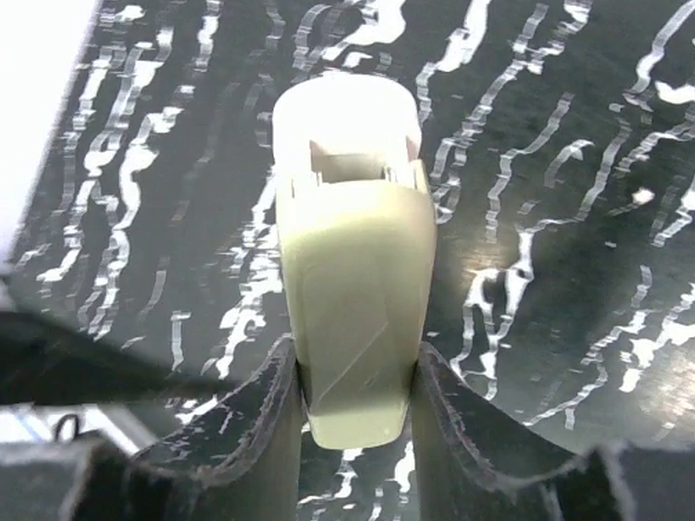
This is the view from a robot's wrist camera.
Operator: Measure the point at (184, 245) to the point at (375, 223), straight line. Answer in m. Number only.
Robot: 0.293
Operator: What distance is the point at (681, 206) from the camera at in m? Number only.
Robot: 0.240
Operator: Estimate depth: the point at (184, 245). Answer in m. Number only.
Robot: 0.376
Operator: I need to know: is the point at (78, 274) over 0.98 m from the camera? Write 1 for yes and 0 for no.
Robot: 0
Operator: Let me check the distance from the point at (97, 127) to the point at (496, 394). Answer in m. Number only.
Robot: 0.350
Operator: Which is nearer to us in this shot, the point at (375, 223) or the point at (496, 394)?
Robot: point at (375, 223)
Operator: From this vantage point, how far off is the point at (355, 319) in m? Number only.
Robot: 0.122
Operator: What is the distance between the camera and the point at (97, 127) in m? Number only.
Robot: 0.422
